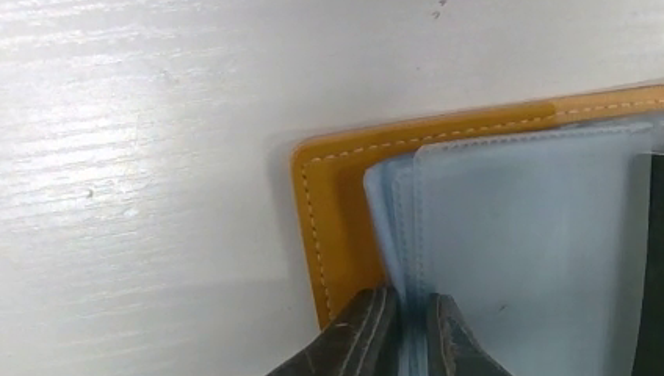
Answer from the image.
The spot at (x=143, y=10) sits thirteen centimetres from the camera.
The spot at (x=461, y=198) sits fourteen centimetres from the camera.
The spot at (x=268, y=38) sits fourteen centimetres from the camera.
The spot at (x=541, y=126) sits fourteen centimetres from the camera.
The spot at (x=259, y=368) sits sixteen centimetres from the camera.
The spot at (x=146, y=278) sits fifteen centimetres from the camera.
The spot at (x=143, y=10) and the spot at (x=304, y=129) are four centimetres apart.
